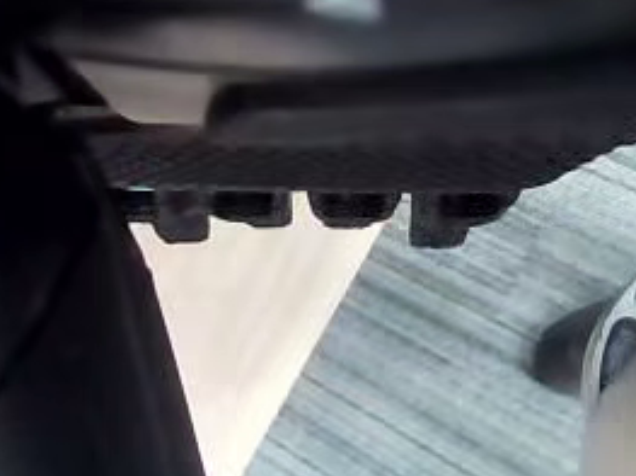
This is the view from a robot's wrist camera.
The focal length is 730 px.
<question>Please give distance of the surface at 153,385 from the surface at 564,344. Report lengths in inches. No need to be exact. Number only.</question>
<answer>24</answer>
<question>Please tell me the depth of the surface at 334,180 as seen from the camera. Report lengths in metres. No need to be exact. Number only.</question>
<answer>0.08</answer>
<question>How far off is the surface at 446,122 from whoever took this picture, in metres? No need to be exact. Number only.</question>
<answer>0.06</answer>
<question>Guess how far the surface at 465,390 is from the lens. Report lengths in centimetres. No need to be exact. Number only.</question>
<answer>64</answer>
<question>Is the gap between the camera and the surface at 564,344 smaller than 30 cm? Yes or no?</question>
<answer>no</answer>
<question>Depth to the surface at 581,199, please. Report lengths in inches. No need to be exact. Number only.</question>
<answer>26</answer>
